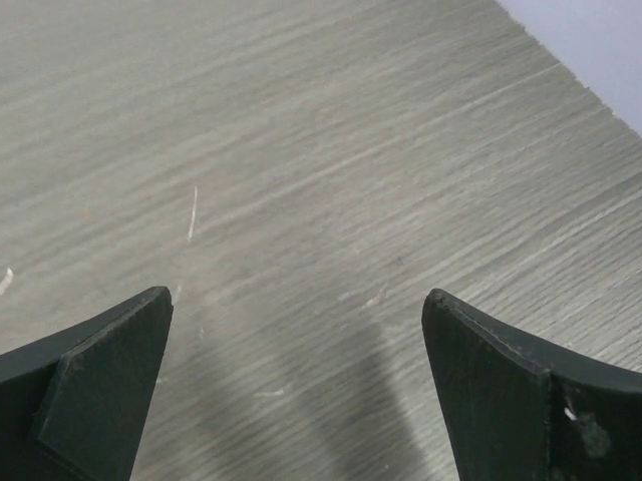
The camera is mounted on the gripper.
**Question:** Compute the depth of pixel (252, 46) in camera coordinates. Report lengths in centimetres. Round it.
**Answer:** 27 centimetres

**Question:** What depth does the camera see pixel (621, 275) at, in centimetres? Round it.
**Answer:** 21 centimetres

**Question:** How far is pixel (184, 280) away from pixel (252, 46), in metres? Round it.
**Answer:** 0.15 metres

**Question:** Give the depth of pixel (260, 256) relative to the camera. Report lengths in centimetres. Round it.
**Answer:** 21 centimetres

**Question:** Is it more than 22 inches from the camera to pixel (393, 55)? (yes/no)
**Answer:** no

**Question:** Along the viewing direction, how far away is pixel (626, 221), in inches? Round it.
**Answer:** 9 inches

